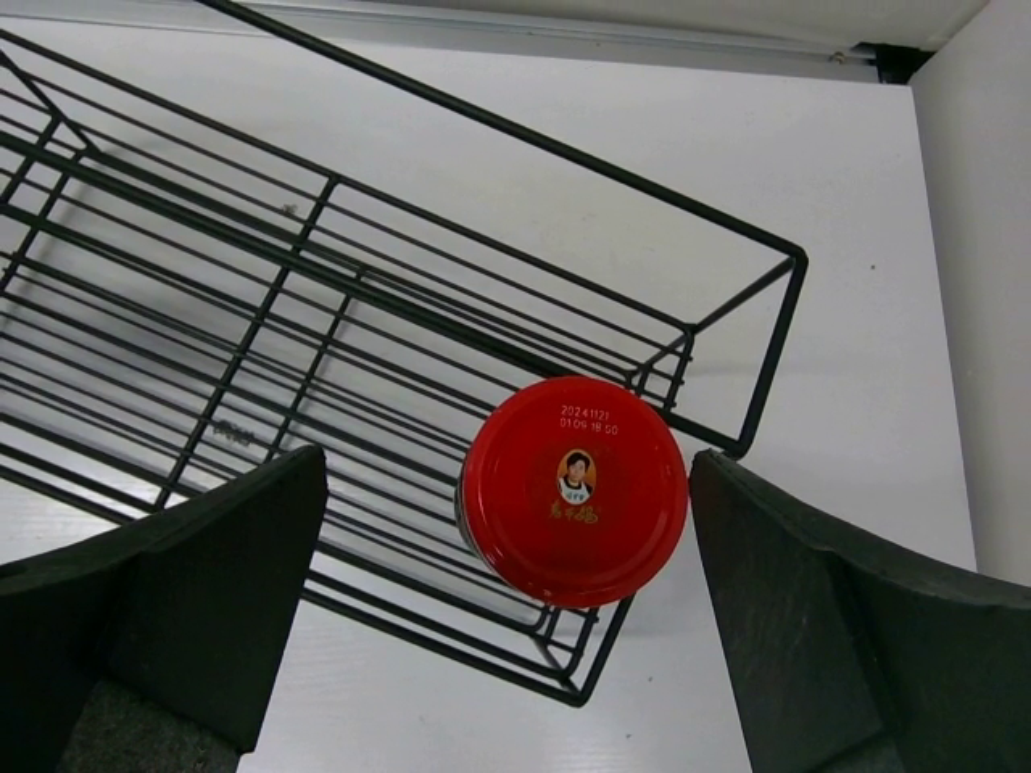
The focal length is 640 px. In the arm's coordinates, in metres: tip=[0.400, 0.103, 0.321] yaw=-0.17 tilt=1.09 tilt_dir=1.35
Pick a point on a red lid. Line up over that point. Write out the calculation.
Red lid: at (574, 479)
Going straight down, the gripper lands at: (498, 473)
Offset right in the picture ≈ 0.022 m
Offset up in the picture ≈ -0.001 m
Picture right, in the arm's axes = (cos(yaw), sin(yaw)) = (cos(-0.17), sin(-0.17)) = (0.986, -0.169)
Picture up, in the arm's axes = (-sin(yaw), cos(yaw)) = (0.169, 0.986)
Move = offset right × picture right + offset up × picture up = 0.022 × (0.986, -0.169) + (-0.001) × (0.169, 0.986) = (0.022, -0.005) m
New position = tip + move = (0.400, 0.103) + (0.022, -0.005) = (0.422, 0.098) m
Distance to move = √(0.022² + (-0.005)²) = 0.023 m
Already lined up (within 0.02 m)? 0.023 ≥ 0.02, so no
